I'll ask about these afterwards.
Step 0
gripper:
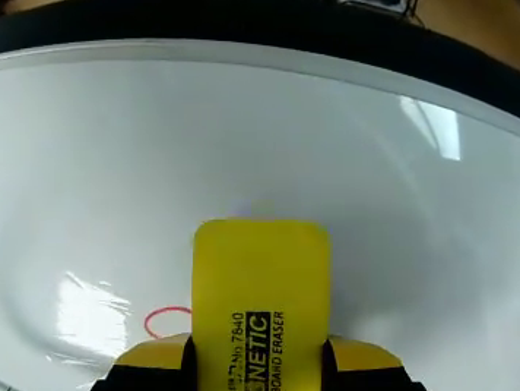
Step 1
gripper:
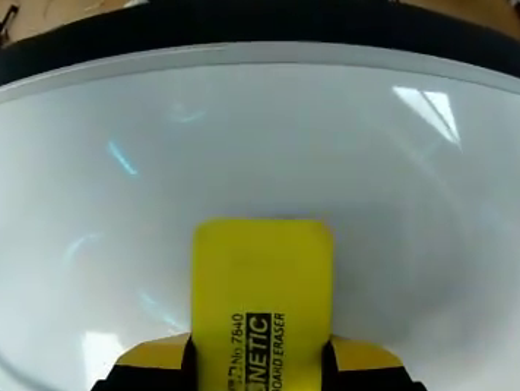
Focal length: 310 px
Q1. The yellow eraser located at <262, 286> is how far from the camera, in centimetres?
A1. 9.4 cm

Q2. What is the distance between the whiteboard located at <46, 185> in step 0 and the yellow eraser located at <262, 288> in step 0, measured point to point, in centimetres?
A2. 14.2 cm

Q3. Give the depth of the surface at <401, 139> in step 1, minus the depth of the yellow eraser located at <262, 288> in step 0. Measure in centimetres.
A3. 5.0 cm

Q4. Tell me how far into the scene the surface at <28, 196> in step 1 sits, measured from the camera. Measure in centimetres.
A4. 13.5 cm

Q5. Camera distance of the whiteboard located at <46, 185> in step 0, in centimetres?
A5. 14.9 cm

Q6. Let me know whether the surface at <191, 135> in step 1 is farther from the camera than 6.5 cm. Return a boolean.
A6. true

